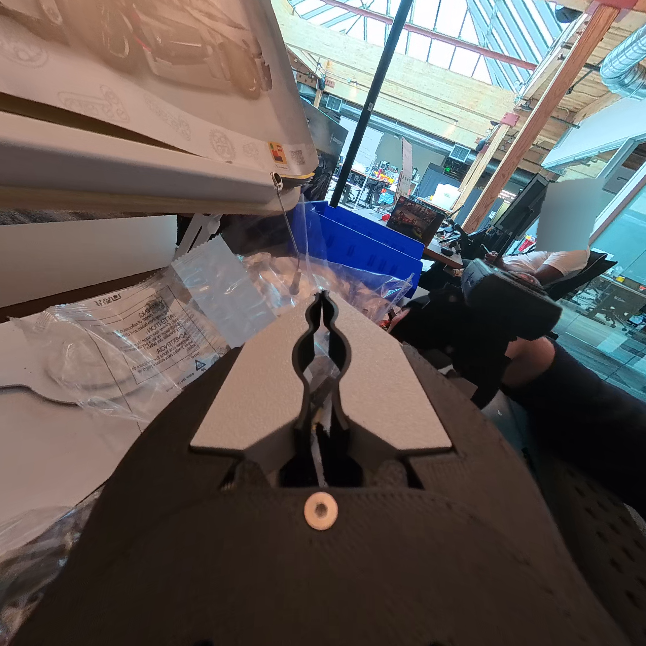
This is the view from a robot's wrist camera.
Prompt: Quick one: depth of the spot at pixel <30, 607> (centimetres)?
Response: 10.4 centimetres.

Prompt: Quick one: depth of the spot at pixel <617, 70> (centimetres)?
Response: 278.1 centimetres.

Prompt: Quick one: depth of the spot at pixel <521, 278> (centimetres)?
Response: 16.1 centimetres.

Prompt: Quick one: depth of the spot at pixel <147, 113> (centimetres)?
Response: 12.9 centimetres.

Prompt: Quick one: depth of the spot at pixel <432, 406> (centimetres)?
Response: 7.3 centimetres.

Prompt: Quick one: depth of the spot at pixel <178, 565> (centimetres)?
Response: 4.3 centimetres.

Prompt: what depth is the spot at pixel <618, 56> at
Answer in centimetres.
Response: 267.9 centimetres.

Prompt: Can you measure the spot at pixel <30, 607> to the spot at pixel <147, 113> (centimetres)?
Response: 21.2 centimetres.

